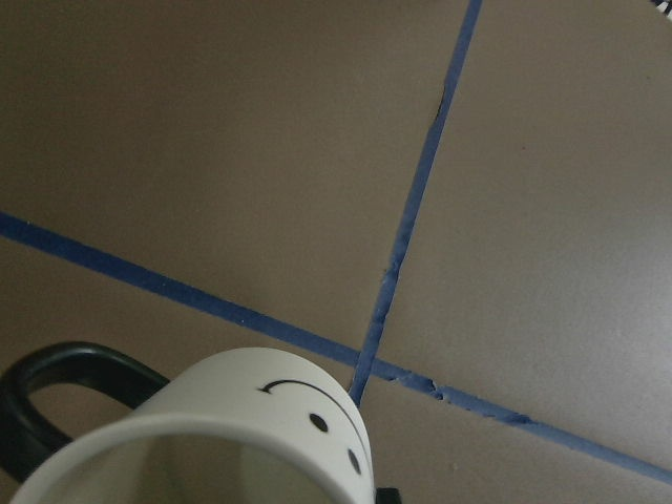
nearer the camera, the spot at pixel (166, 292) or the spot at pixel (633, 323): spot at pixel (166, 292)
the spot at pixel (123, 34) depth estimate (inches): 9.7
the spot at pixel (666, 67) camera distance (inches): 19.2
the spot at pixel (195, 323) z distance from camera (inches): 9.8
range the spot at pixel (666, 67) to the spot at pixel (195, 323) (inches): 20.5
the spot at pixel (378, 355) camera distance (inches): 11.7
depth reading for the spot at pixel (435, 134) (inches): 13.2
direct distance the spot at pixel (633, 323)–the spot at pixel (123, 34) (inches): 17.2
